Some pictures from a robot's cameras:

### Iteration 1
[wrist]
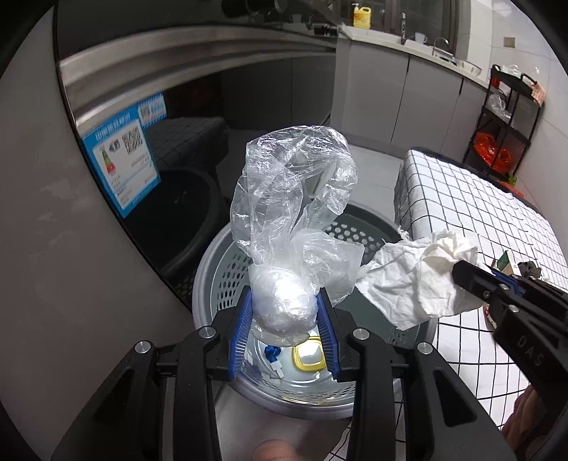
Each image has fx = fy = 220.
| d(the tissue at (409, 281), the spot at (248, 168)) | 139 millimeters. |
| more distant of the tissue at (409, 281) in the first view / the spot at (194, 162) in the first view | The spot at (194, 162) in the first view. |

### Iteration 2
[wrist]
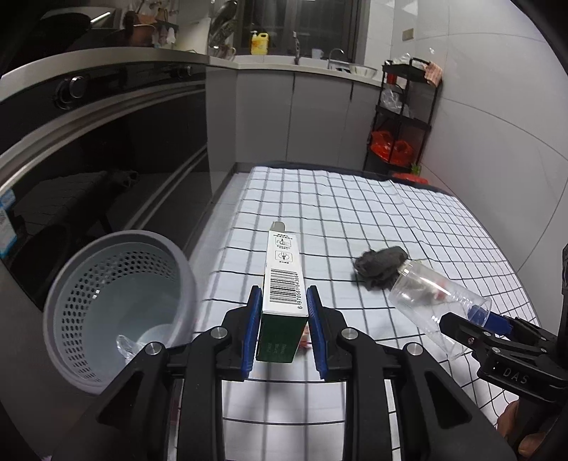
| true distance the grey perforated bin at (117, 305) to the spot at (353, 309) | 436 millimeters. |

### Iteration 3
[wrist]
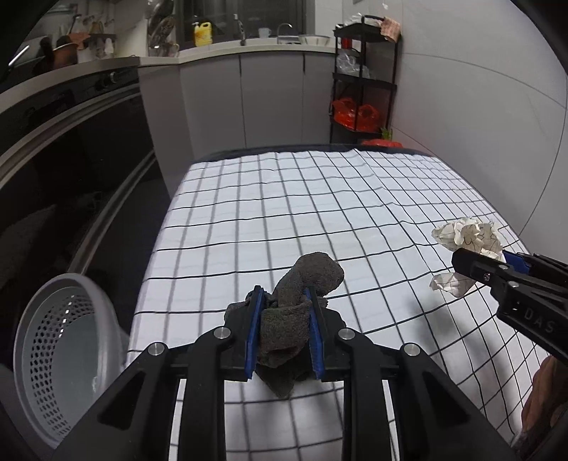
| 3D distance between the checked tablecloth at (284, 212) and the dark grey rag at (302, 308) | 228 millimeters. |
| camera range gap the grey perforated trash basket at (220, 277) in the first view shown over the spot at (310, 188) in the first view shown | 122 millimeters. |
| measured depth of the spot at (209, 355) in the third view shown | 63 millimeters. |
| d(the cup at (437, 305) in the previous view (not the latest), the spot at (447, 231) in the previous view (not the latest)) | 385 millimeters. |
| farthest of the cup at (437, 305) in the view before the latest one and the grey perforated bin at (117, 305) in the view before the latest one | The grey perforated bin. |
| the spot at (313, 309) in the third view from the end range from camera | 106 millimeters. |
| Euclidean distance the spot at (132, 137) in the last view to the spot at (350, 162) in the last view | 704 millimeters. |
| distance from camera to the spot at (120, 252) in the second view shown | 304 millimeters. |
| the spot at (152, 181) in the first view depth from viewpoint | 142 millimeters. |
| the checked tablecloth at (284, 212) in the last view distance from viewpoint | 320 millimeters. |
